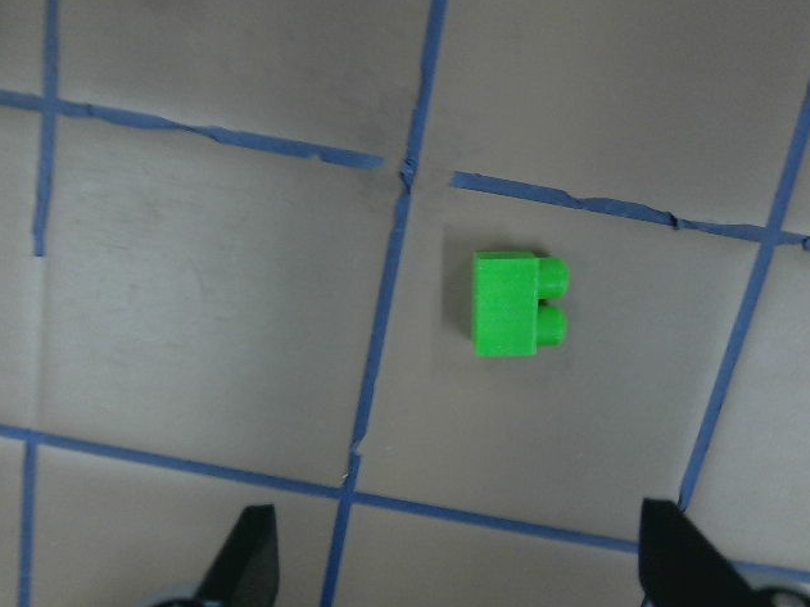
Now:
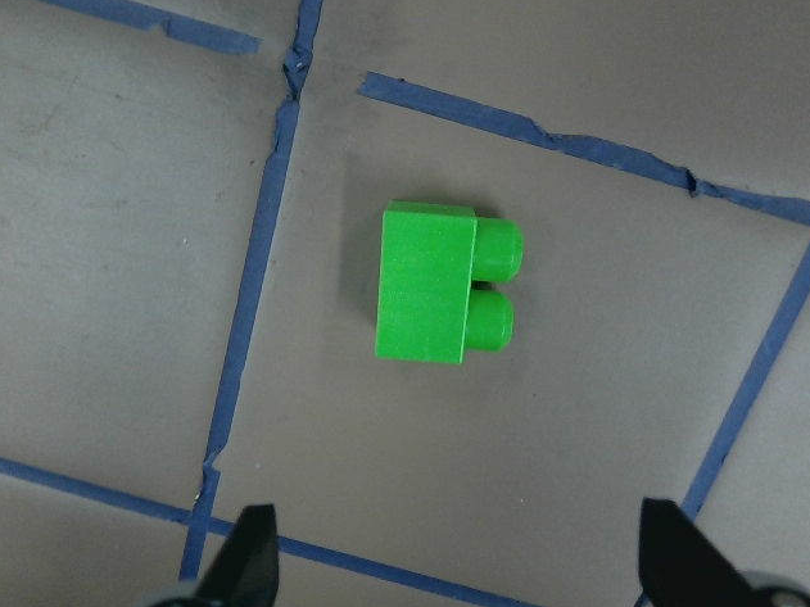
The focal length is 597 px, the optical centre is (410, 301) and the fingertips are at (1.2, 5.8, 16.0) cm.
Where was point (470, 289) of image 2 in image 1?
[537, 305]
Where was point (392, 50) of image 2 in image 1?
[469, 156]
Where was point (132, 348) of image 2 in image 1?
[297, 371]
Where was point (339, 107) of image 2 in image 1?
[437, 195]
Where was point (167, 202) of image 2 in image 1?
[322, 267]
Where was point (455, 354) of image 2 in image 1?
[530, 350]
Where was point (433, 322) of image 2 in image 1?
[513, 330]
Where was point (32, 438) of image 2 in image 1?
[225, 445]
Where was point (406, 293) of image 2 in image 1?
[494, 311]
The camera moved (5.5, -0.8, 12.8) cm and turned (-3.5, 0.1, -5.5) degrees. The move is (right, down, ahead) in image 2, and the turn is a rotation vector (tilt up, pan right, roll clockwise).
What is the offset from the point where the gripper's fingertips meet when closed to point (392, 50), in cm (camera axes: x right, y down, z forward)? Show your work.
In image 1: (469, 156)
Lens distortion: small
Without the rotation = (469, 156) rotated by (3.5, -0.1, 5.5) degrees = (485, 123)
Parallax in x = 485 − 392 = 93 px
Pixels from centre = 485 − 410 = 75 px
Depth = (focal length × move right − pixels from centre × move ahead) ÷ parallax = (597 × 5.5 − 75 × 12.8) ÷ 93 = (3283.5 − 960) ÷ 93 = 2323.5 ÷ 93 = 25.0 cm
Right of the camera = (x − centre x) × depth ÷ focal length = (392 − 410) × 25.0 ÷ 597 = -0.8 cm
Down from the camera = (y − centre y) × depth ÷ focal length = (50 − 301) × 25.0 ÷ 597 = -10.5 cm
Offset = (right, down, depth) − fingertips = (-0.8, -10.5, 25.0) − (1.2, 5.8, 16.0) = (-2.0, -16.3, 9.0) cm
Would closing now pinch that exact spot? no
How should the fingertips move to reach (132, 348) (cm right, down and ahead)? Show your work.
In image 1: (297, 371)
Lens distortion: small
Without the rotation = (297, 371) rotated by (3.5, -0.1, 5.5) degrees = (292, 323)
Parallax in x = 292 − 132 = 160 px
Pixels from centre = 292 − 410 = -118 px
Depth = (focal length × move right − pixels from centre × move ahead) ÷ parallax = (597 × 5.5 − (-118) × 12.8) ÷ 160 = (3283.5 − (-1510.4)) ÷ 160 = 4793.9 ÷ 160 = 30.0 cm
Right of the camera = (x − centre x) × depth ÷ focal length = (132 − 410) × 30.0 ÷ 597 = -14.0 cm
Down from the camera = (y − centre y) × depth ÷ focal length = (348 − 301) × 30.0 ÷ 597 = 2.4 cm
Offset = (right, down, depth) − fingertips = (-14.0, 2.4, 30.0) − (1.2, 5.8, 16.0) = (-15.2, -3.4, 14.0) cm
Would closing now pinch that exact spot? no
